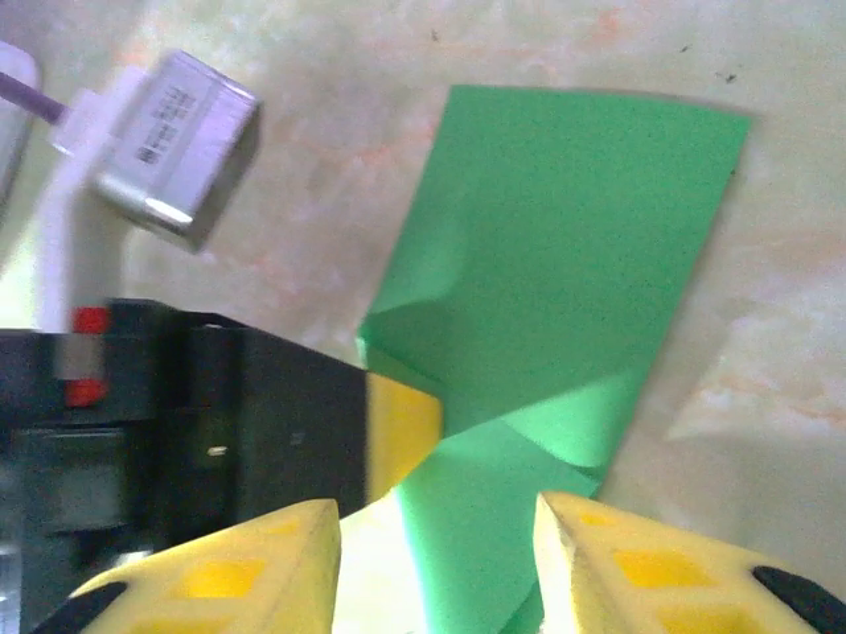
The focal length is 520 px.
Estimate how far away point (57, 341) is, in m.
0.101
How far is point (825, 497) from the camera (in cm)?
11.9
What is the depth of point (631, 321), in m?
0.147
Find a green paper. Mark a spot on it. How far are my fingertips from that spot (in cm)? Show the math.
Where the fingertips would meet: pixel (436, 519), depth: about 9.3 cm
Green paper: pixel (559, 221), depth: about 16.2 cm
Ahead = object depth - fingertip depth = 16.2 - 9.3 = 6.9 cm
Right of the fingertips: about 4.0 cm
Down from the fingertips: about -6.7 cm
Distance = sqrt(ahead^2 + right^2 + down^2) = sqrt(6.9^2 + 4.0^2 + (-6.7)^2) = 10.4 cm
